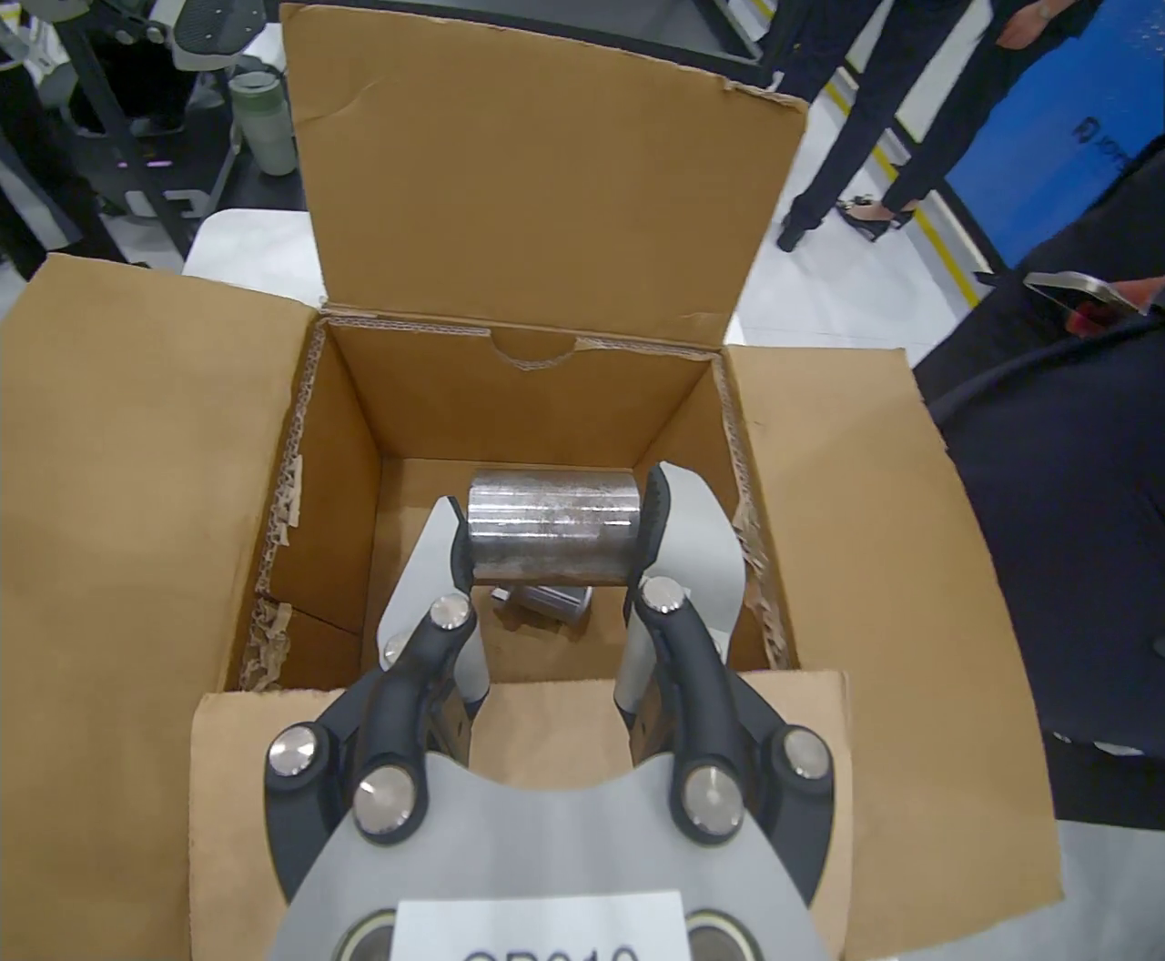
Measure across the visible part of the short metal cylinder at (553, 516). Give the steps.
Physical span ~ 3.3 cm
Endpoints: (552, 586), (554, 468)
Span in the image = sqrt((554 - 552)**2 + (586 - 468)**2) = 118 px
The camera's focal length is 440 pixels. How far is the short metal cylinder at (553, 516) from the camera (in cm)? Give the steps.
Depth = focal length * physical span / span in the image = 440 * 3.3 / 118 = 12.3 cm
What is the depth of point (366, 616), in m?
0.304
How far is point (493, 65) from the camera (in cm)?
16.0
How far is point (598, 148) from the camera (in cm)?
18.5
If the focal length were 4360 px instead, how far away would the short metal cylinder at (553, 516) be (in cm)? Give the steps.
Depth = focal length * physical span / span in the image = 4360 * 3.3 / 118 = 121.9 cm
